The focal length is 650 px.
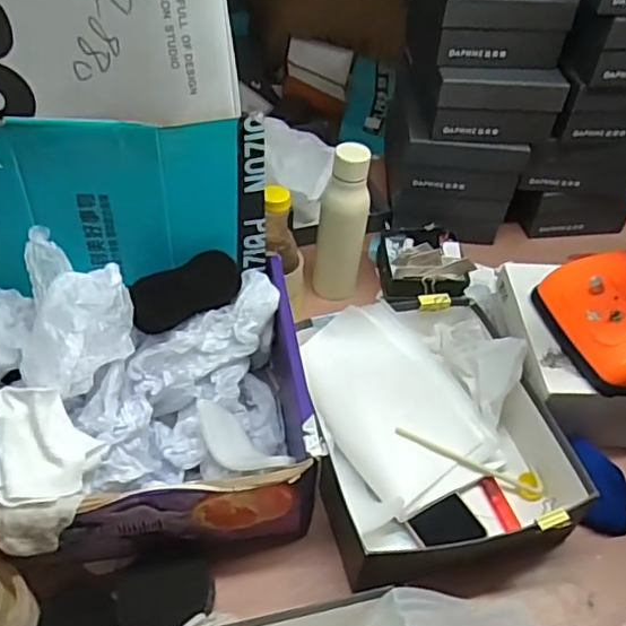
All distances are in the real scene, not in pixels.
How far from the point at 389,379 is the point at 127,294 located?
313 millimetres

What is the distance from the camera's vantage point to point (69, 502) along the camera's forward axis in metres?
0.579

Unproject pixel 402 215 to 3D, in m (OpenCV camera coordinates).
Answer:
(0.146, -0.158, 1.058)

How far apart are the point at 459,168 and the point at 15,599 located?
791mm

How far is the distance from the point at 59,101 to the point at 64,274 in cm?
17.0

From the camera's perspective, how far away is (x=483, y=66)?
895 mm

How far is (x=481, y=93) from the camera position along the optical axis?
2.970 feet

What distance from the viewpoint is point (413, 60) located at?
1.063 m

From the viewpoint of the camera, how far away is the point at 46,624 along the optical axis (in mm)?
609

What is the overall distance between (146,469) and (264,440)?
0.470 ft

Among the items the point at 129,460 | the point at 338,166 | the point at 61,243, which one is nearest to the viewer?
the point at 129,460

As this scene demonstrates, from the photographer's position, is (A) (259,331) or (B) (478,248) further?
(B) (478,248)

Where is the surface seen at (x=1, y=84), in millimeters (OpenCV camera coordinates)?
(-289, -213, 609)

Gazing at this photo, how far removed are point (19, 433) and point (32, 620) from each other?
175 millimetres

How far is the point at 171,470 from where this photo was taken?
25.90 inches

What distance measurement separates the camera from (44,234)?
2.333ft

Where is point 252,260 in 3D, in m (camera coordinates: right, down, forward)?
(-0.074, -0.064, 0.801)

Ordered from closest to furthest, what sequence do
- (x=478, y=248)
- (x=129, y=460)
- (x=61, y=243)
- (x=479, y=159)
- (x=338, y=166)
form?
(x=129, y=460)
(x=61, y=243)
(x=338, y=166)
(x=479, y=159)
(x=478, y=248)

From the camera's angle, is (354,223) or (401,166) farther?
(401,166)

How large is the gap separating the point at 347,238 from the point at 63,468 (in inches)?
19.34

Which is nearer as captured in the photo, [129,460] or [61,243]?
[129,460]

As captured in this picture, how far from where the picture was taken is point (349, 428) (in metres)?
0.765

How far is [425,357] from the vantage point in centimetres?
79.6
